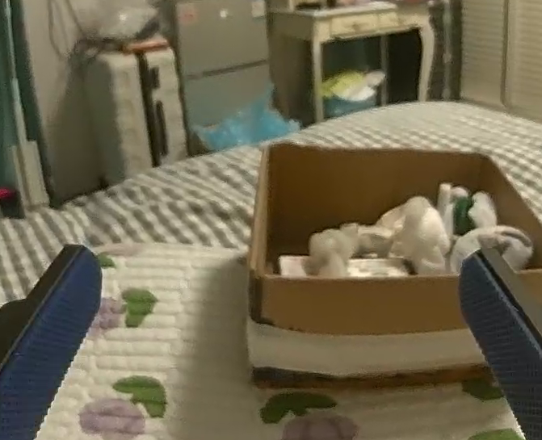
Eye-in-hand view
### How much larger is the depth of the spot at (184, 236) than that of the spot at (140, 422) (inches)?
6.5 inches

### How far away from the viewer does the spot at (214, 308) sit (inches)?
16.2 inches

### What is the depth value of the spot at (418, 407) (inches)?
13.1 inches

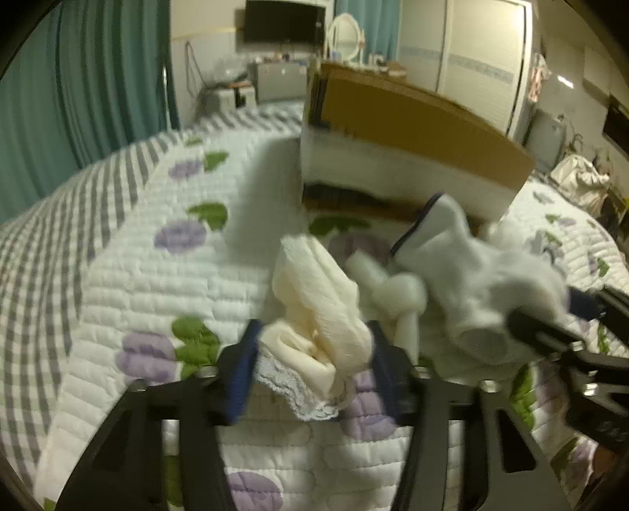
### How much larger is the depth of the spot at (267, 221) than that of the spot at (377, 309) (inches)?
1.5 inches

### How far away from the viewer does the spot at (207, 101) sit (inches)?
51.9 inches

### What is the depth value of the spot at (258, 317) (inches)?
5.4 inches

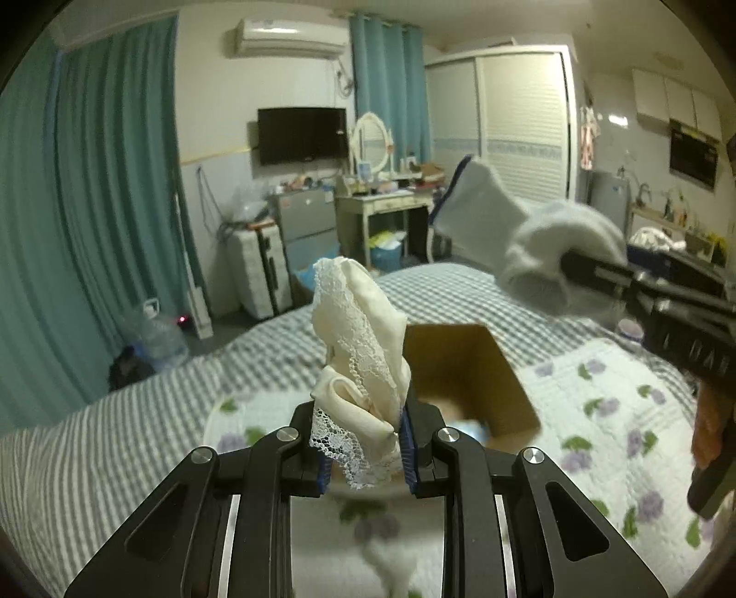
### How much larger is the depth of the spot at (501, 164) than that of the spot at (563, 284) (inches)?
72.3 inches

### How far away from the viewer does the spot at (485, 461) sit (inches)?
2.6 inches

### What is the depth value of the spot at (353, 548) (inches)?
8.7 inches

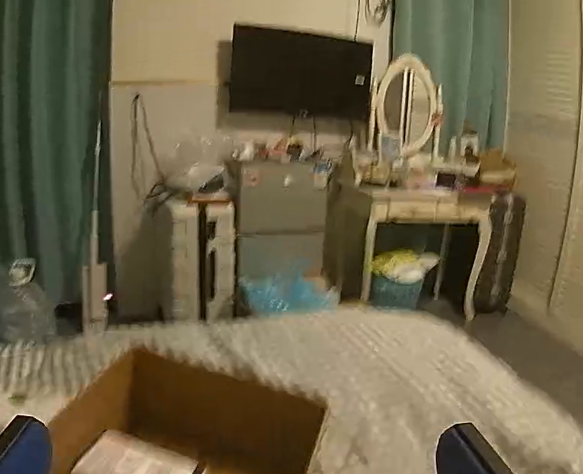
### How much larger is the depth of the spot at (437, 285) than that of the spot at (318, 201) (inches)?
21.1 inches

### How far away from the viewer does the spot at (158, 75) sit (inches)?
79.1 inches

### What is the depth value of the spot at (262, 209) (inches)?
75.8 inches

